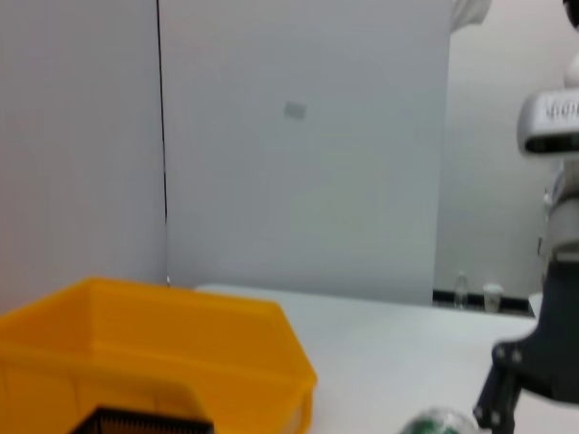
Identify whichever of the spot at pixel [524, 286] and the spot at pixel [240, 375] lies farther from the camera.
spot at pixel [524, 286]
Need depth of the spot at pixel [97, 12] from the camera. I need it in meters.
0.650
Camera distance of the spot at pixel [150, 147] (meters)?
0.822
